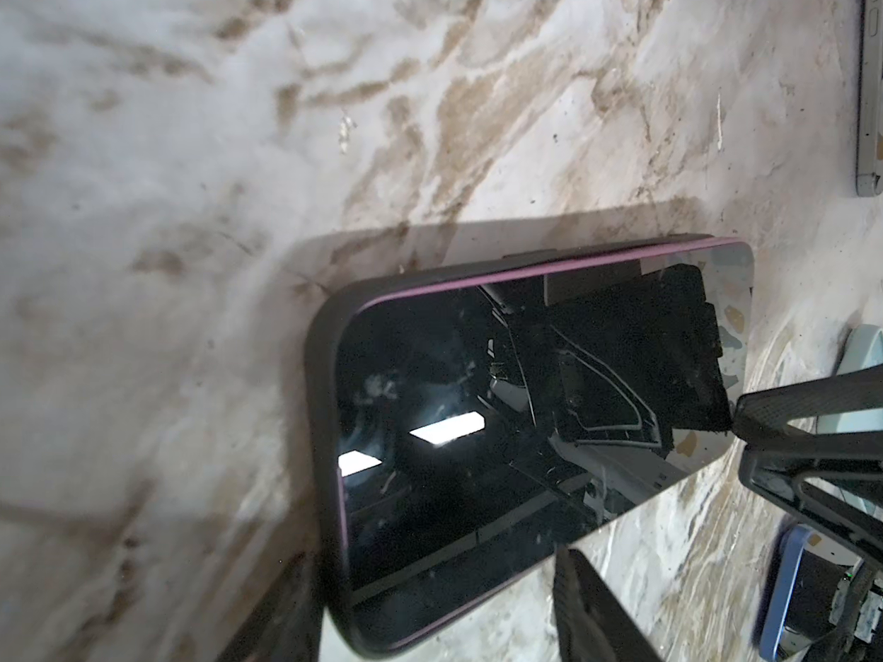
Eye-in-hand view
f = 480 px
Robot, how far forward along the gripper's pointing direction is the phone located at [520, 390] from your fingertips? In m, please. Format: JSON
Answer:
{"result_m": 0.030}
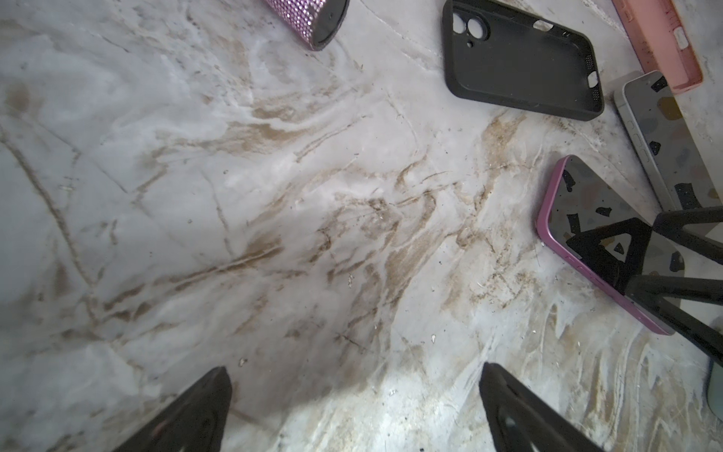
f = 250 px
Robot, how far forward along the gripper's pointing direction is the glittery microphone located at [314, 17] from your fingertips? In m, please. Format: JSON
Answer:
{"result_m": 0.104}
